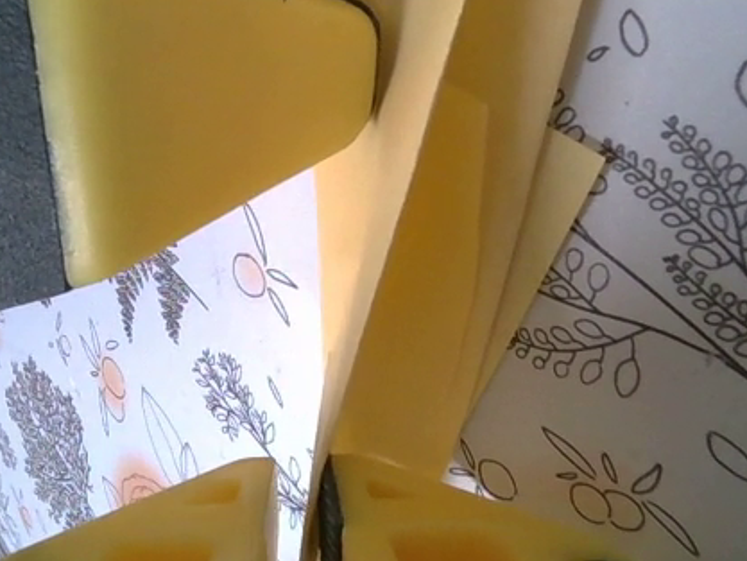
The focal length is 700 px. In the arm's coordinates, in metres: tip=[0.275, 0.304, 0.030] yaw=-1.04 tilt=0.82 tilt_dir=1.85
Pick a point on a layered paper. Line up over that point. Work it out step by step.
Layered paper: at (430, 60)
Going straight down, the gripper lands at: (362, 449)
Error right in the picture: about 0.009 m
Error up in the picture: about 0.055 m
Picture right, in the arm's axes = (cos(yaw), sin(yaw)) = (cos(-1.04), sin(-1.04)) = (0.506, -0.862)
Picture up, in the arm's axes = (-sin(yaw), cos(yaw)) = (0.862, 0.506)
Move = error right * picture right + error up * picture up = 0.009 * (0.506, -0.862) + 0.055 * (0.862, 0.506) = (0.052, 0.020) m
New position = tip + move = (0.275, 0.304) + (0.052, 0.020) = (0.327, 0.324) m
Distance to move = sqrt(0.052^2 + 0.020^2) = 0.056 m
Lined up before moving (within 0.02 m)? 0.056 >= 0.02, so no
